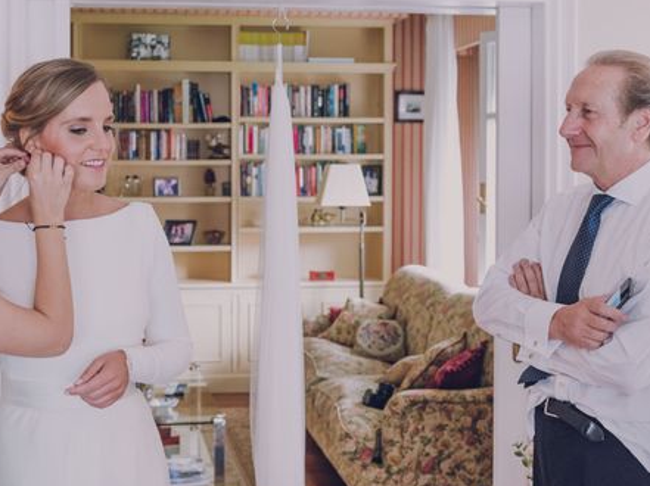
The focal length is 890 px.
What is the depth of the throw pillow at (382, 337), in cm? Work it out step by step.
Edges: (353, 344), (405, 343)
Physical span ≈ 30.2 cm
Span in the image = √((405 − 353)² + (344 − 343)²) = 52 px
Distance from the camera = focal length × physical span ÷ span in the image = 890 × 30.2 ÷ 52 = 516.9 cm
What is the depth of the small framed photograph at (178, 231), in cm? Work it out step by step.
Edges: (163, 228), (196, 228)
Physical span ≈ 23.3 cm
Span in the image = 196 − 163 = 33 px
Distance from the camera = focal length × physical span ÷ span in the image = 890 × 23.3 ÷ 33 = 628.4 cm
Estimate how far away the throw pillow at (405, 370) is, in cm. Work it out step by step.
Edges: (385, 382), (424, 355)
Physical span ≈ 23.1 cm
Span in the image = √((424 − 385)² + (382 − 355)²) = 47 px
Distance from the camera = focal length × physical span ÷ span in the image = 890 × 23.1 ÷ 47 = 437.4 cm
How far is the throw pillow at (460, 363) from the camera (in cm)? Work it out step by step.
Edges: (434, 372), (483, 372)
Physical span ≈ 20.7 cm
Span in the image = 483 − 434 = 49 px
Distance from the camera = focal length × physical span ÷ span in the image = 890 × 20.7 ÷ 49 = 376.0 cm
